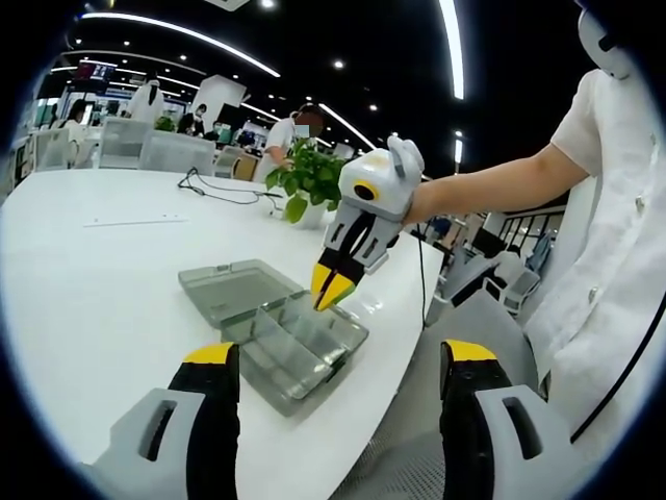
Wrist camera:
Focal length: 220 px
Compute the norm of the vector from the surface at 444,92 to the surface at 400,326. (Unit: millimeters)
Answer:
about 3777 mm
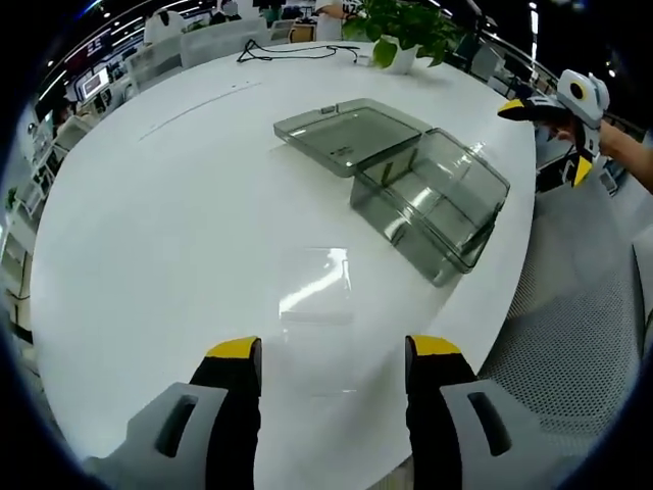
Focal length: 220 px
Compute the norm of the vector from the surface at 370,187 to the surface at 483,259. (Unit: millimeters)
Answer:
about 141 mm
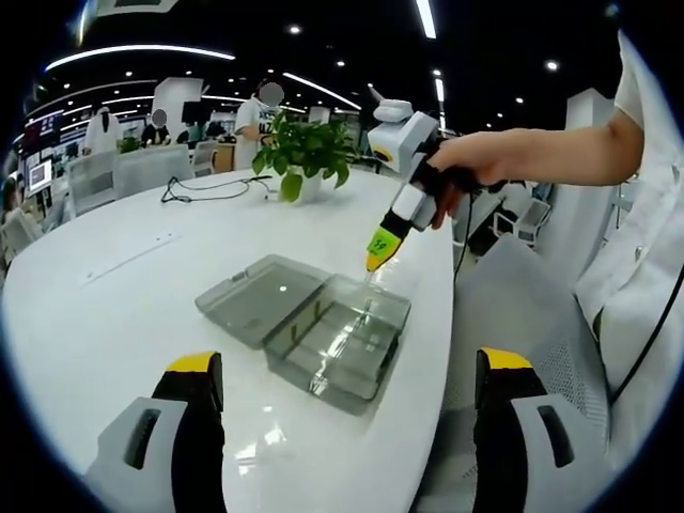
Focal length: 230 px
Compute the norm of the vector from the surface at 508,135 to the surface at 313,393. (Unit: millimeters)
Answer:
about 341 mm
